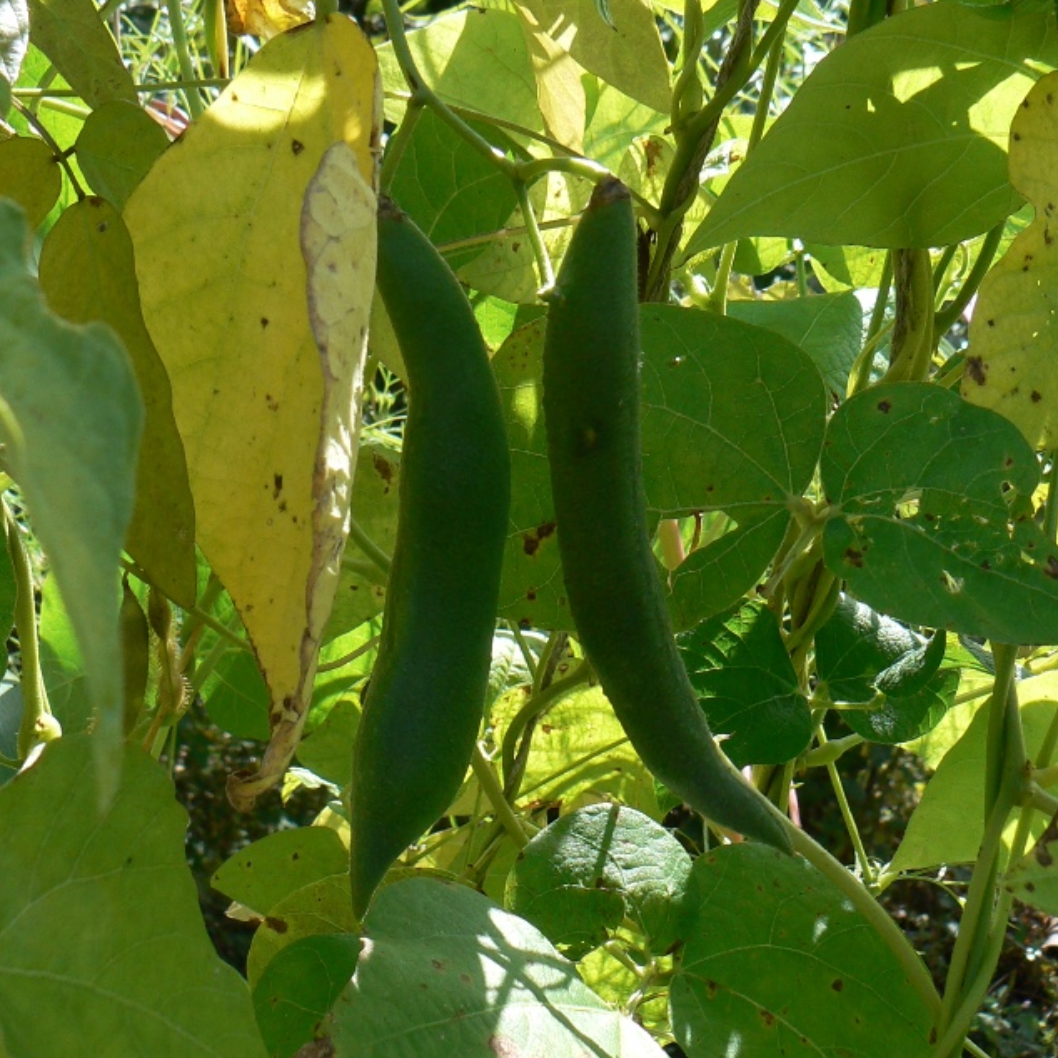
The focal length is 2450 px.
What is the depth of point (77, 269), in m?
0.51
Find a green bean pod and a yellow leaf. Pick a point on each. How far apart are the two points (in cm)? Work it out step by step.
Green bean pod: at (431, 563), depth ≈ 44.1 cm
Yellow leaf: at (271, 331), depth ≈ 42.4 cm
Gap across the image ≈ 5.0 cm
Depth gap = 44.1 - 42.4 = 1.7 cm
Total distance = √(gap across the image² + depth gap²) = √(5.0² + 1.7²) = 5.3 cm
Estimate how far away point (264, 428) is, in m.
0.42
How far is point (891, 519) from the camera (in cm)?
52.8
